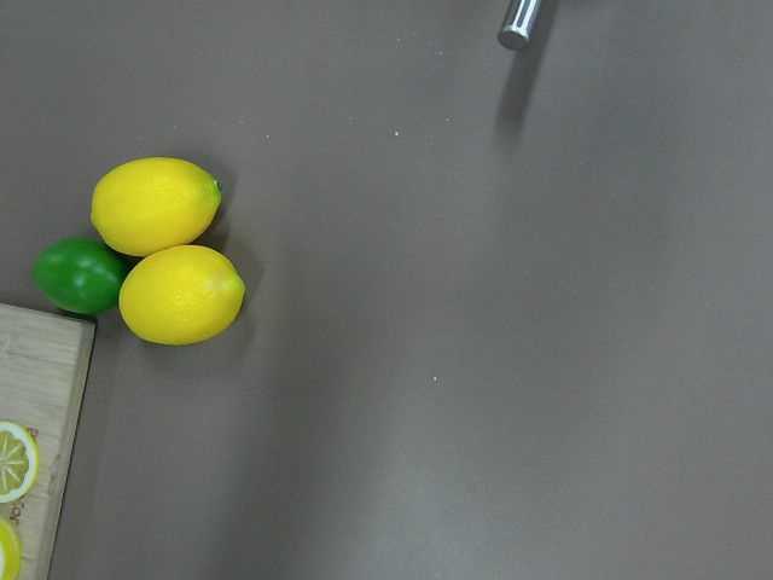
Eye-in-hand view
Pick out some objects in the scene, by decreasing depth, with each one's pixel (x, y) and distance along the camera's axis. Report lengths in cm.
1. wooden cutting board: [45, 358], 41.7 cm
2. lemon slice: [18, 450], 41.0 cm
3. lemon slice: [10, 540], 40.0 cm
4. green lime: [81, 276], 38.6 cm
5. yellow lemon: [143, 207], 36.9 cm
6. yellow lemon: [191, 294], 35.8 cm
7. metal rod: [516, 29], 33.3 cm

